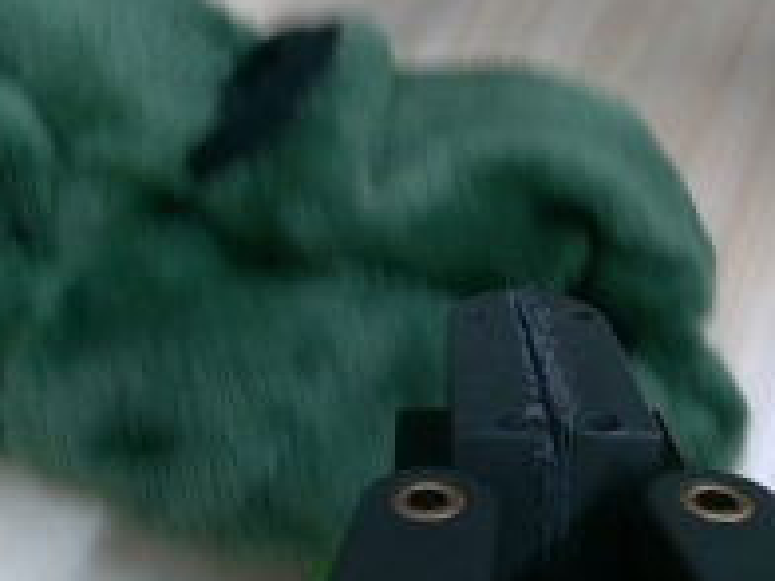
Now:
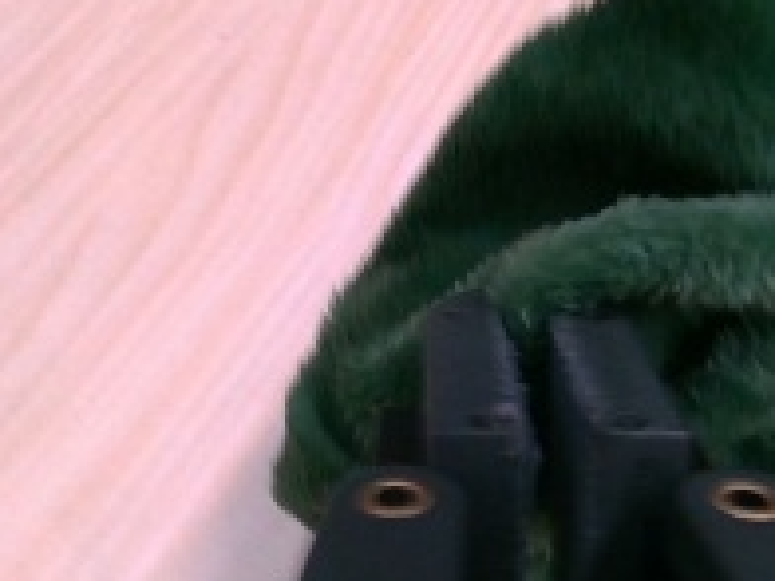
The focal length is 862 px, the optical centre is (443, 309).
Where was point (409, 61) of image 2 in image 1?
out of view
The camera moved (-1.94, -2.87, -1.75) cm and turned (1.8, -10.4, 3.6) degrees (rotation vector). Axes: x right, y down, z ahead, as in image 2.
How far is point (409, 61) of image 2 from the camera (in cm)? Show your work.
Match in image 1: out of view, so can't triangulate
Estimated depth ≈ 30.3 cm
